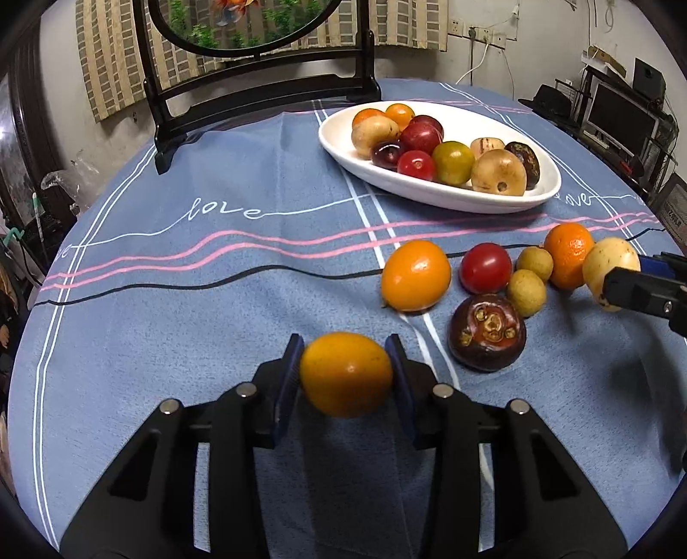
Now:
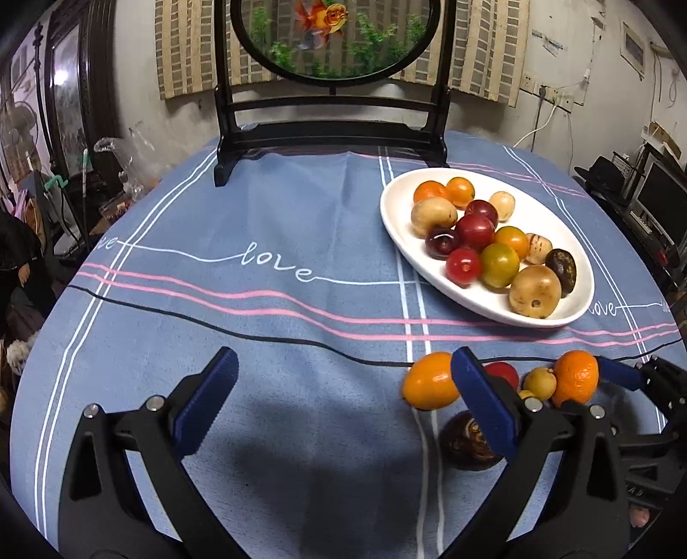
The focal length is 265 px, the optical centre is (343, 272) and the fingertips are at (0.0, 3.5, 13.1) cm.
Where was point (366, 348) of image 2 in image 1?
[331, 264]
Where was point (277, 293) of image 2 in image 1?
[226, 231]
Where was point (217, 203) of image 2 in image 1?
[161, 185]
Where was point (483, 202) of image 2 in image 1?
[424, 116]
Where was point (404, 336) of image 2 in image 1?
[370, 243]
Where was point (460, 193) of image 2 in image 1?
[399, 117]
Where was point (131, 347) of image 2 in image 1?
[93, 336]
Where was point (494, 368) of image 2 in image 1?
[480, 248]
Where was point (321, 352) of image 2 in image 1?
[280, 274]
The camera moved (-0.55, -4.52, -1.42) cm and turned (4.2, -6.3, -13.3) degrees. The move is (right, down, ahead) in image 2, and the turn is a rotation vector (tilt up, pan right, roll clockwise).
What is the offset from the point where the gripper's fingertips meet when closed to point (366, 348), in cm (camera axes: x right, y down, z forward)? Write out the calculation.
In image 1: (331, 264)
Lens distortion: small
Corrected for the turn = (331, 264) rotated by (-4.2, 6.3, 13.3) degrees = (360, 284)
Parallax in y = 284 − 348 = -64 px
Pixels from centre = 284 − 272 = 12 px
Depth = (focal length × move down − pixels from centre × move ahead) / parallax = (265 × (-4.52) − 12 × (-1.42)) / (-64) = (-1197.8 − (-17.04)) / (-64) = -1180.76 / (-64) = 18.4 cm
Right of the camera ≈ 1.6 cm
Down from the camera ≈ 5.5 cm
From the fingertips = (right, down, depth) − fingertips = (1.6, 5.5, 18.4) − (0.0, 3.5, 13.1) = (1.6, 2.0, 5.3) cm
Between the fingers? no
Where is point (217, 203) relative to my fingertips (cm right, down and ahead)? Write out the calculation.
In image 1: (161, 185)
Lens distortion: too large to triangulate
Depth ≈ 30.1 cm
Right of the camera ≈ -16.1 cm
Down from the camera ≈ -8.8 cm
From the fingertips = (right, down, depth) − fingertips = (-16.1, -8.8, 30.1) − (0.0, 3.5, 13.1) = (-16.1, -12.3, 17.0) cm
Between the fingers? no
